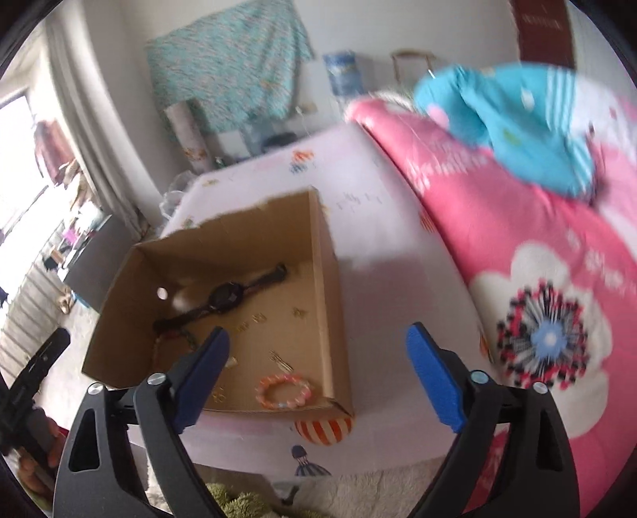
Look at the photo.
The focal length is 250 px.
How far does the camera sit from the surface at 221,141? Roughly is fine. 176 cm
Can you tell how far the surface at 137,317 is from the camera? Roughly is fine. 27 cm
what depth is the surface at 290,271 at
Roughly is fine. 33 cm
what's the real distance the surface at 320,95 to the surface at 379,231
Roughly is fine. 181 cm
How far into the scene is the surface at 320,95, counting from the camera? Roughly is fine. 161 cm
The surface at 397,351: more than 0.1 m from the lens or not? Yes
